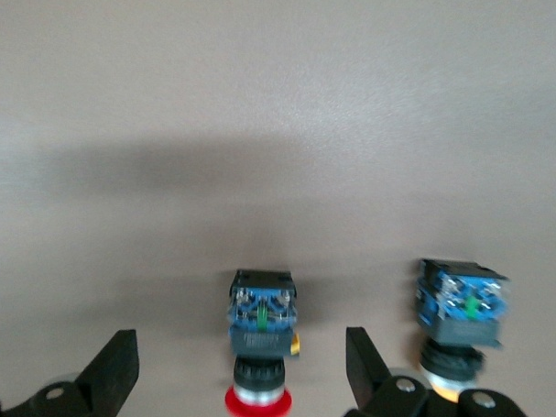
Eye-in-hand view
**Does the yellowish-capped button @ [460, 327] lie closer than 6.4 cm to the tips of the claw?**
No

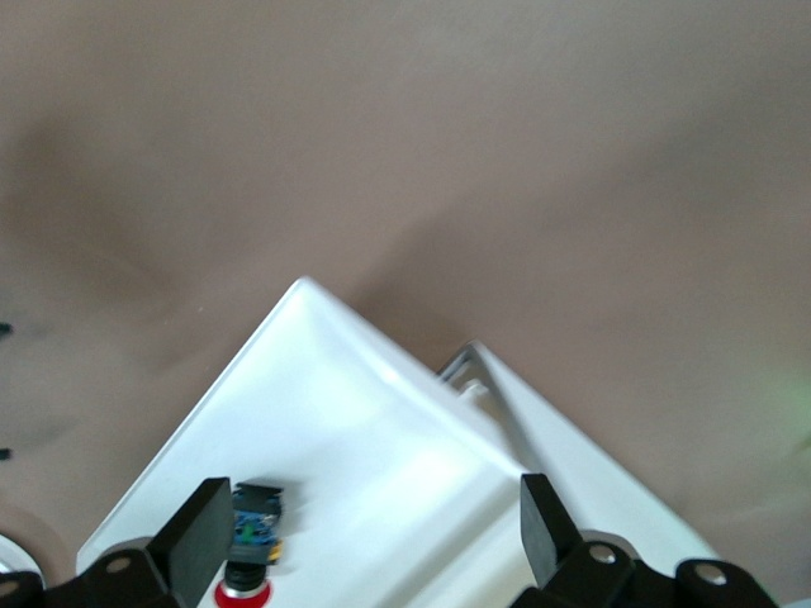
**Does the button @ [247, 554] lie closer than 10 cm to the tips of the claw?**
No

